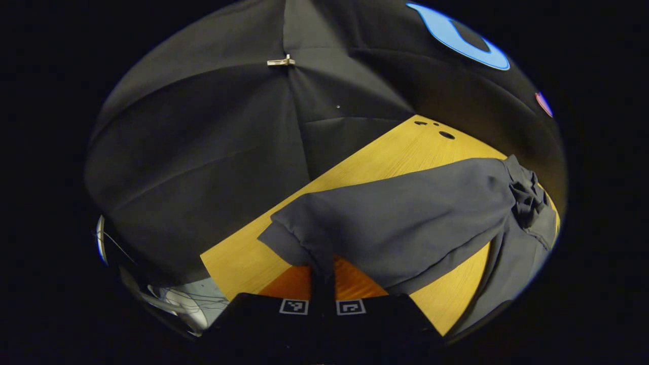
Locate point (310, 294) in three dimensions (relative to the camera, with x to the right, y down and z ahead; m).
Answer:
(-0.009, 0.077, 0.080)

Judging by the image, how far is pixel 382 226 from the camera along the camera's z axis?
0.548 feet

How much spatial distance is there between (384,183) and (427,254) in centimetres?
12.7

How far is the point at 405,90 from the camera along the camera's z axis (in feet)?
1.434

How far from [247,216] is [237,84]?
1.872 ft

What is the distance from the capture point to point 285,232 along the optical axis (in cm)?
16.0

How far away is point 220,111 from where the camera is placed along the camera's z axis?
35.6 centimetres

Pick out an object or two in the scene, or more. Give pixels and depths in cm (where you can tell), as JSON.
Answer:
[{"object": "yellow wood-grain table", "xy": [385, 157], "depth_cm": 29.5}, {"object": "small pale clip", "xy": [280, 62]}]

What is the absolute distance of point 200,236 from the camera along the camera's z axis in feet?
1.675

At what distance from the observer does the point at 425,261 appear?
125 millimetres

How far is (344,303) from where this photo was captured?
6.6 cm

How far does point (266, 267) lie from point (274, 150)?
0.490 meters

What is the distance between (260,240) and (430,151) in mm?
383

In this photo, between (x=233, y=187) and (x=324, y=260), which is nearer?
(x=324, y=260)

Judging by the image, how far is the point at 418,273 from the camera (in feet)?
0.382

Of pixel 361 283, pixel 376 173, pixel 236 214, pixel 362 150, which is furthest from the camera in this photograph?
pixel 236 214

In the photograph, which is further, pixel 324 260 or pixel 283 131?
pixel 283 131

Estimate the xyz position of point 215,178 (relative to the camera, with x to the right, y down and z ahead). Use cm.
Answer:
(-36.5, -2.7, 45.9)
